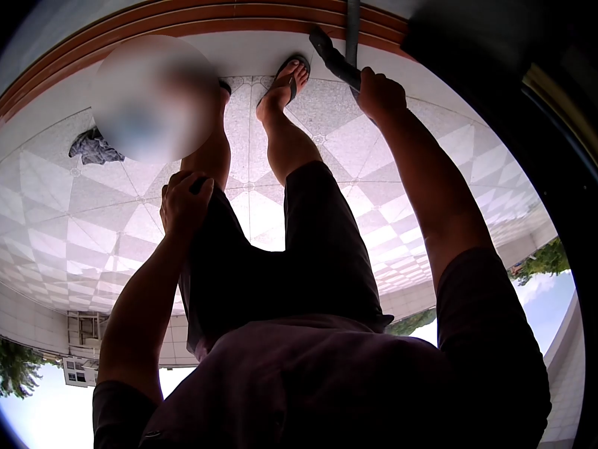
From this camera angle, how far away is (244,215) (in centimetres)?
137.5

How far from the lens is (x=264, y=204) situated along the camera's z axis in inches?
52.07

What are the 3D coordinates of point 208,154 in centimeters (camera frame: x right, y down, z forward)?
(-21.9, -17.0, 51.0)

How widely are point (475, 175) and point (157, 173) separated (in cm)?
222.3

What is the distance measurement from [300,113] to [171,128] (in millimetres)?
548

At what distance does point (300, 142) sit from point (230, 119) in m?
0.39

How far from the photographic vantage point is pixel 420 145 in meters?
0.29

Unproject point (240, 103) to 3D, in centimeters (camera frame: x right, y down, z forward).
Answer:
(-21.4, -44.2, 74.1)

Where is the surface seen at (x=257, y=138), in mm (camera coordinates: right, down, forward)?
(-171, -357, 897)

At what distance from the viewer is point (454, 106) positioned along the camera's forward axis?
0.80 meters

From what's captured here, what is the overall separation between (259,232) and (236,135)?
0.85 metres

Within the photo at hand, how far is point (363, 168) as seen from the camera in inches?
46.08

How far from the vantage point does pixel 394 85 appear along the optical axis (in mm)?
353

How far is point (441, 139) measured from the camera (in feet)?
3.67

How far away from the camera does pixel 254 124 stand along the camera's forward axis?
83.4 cm

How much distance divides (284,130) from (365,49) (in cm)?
45.5

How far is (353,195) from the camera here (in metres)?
1.45

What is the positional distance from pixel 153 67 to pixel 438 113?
1389 mm
